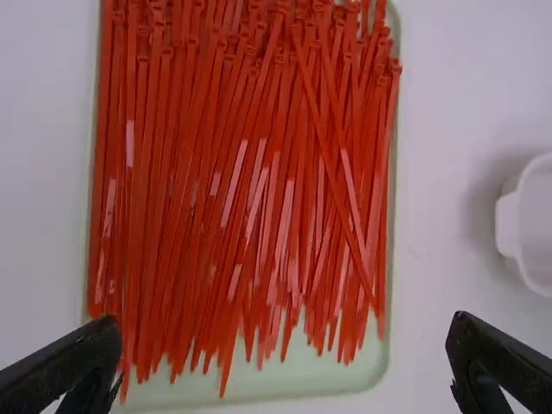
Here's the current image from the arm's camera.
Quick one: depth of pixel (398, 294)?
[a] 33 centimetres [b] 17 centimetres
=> a
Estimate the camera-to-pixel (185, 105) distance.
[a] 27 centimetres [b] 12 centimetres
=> a
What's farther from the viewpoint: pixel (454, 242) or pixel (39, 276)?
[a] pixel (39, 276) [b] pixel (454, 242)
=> b
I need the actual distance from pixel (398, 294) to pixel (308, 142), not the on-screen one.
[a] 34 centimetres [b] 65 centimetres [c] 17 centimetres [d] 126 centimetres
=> c
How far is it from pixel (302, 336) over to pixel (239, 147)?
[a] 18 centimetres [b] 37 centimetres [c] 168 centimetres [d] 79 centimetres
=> a
